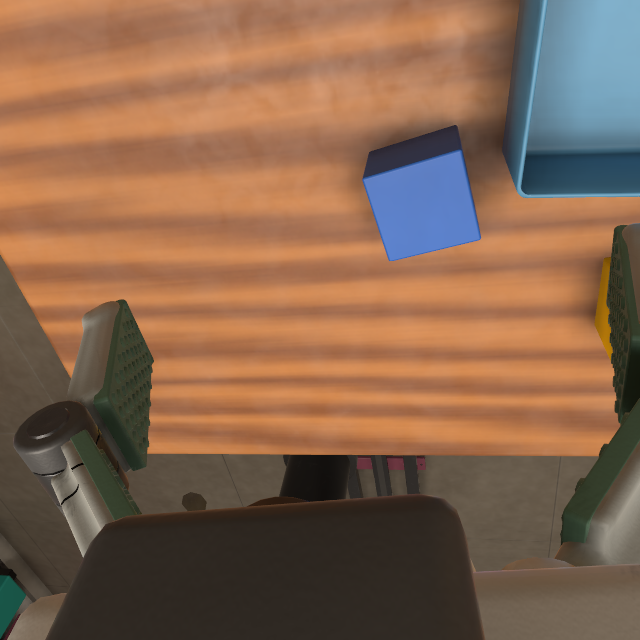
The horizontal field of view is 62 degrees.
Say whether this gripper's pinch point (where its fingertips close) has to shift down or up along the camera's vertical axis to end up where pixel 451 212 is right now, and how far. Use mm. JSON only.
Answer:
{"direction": "up", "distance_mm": 70}

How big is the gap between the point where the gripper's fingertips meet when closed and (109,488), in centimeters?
8.7

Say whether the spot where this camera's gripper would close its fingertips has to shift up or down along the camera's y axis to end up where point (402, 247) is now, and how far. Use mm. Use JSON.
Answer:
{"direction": "up", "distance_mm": 49}

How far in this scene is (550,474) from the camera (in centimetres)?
181.6

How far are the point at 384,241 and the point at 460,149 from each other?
8.4 centimetres

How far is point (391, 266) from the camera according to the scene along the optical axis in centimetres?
48.0

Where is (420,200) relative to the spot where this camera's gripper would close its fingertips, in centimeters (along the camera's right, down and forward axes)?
(6.0, -7.9, 22.0)

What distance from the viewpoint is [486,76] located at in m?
0.380

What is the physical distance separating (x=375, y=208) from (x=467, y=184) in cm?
6.6

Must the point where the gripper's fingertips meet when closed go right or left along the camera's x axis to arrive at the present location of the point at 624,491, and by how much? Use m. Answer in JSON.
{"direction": "right", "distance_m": 0.033}

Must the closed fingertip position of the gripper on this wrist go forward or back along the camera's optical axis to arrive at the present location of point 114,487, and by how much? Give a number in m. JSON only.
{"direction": "back", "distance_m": 0.060}

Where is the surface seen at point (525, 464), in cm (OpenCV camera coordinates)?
(69.7, 49.0, 180.7)

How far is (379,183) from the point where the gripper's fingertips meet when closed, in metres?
0.237

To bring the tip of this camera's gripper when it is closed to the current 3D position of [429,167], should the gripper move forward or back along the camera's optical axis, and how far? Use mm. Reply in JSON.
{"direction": "forward", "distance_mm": 205}

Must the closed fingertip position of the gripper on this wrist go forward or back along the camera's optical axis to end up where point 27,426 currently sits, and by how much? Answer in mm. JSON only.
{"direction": "back", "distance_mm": 41}

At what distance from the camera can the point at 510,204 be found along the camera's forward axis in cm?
43.0

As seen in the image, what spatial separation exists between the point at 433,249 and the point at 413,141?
84mm

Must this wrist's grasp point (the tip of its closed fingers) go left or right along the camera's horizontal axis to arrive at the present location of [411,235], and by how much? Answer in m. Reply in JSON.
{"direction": "right", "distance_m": 0.056}

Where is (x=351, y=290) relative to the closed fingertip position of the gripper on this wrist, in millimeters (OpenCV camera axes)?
(18, -22, 344)

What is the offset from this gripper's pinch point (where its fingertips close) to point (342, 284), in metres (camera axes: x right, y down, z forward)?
(0.010, -0.027, 0.341)
